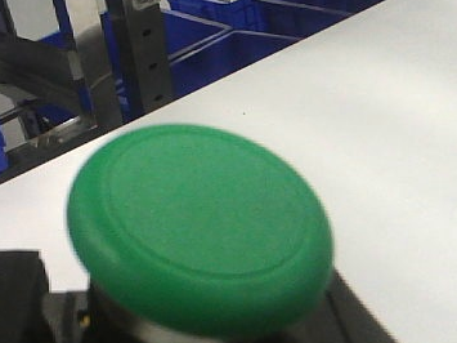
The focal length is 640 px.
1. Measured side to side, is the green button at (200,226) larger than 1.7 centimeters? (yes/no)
Yes.
